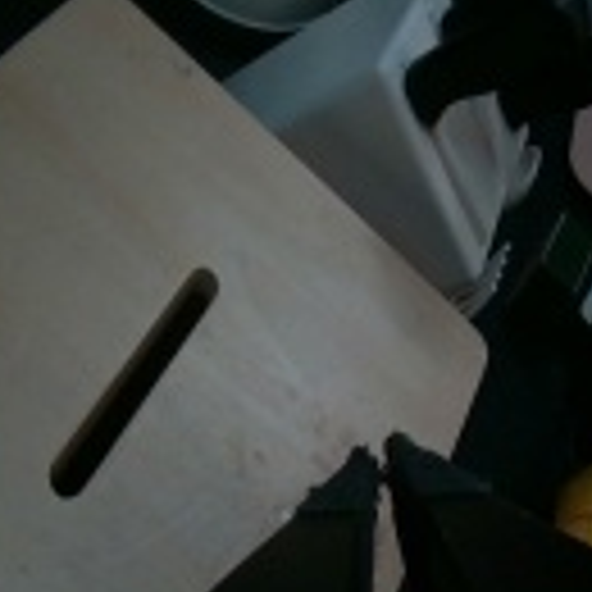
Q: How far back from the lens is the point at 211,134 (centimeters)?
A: roughly 17.4 centimeters
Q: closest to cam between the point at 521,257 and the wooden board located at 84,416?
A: the wooden board located at 84,416
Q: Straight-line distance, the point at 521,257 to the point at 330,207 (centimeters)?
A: roughly 15.5 centimeters
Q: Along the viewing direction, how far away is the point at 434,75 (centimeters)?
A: roughly 17.1 centimeters
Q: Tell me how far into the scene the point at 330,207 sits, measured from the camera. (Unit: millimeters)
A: roughly 177 millimeters
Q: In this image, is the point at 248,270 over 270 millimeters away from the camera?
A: no
